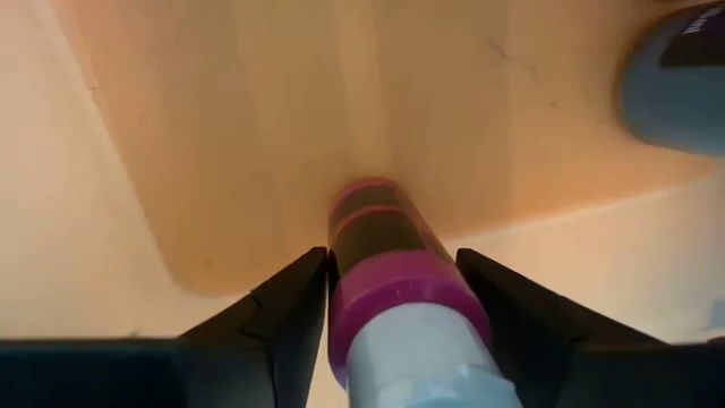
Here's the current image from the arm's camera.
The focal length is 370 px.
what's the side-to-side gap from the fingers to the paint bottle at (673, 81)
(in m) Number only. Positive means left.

-0.086

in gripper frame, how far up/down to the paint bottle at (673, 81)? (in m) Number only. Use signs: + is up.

0.051

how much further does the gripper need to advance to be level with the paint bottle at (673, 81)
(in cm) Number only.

2.3

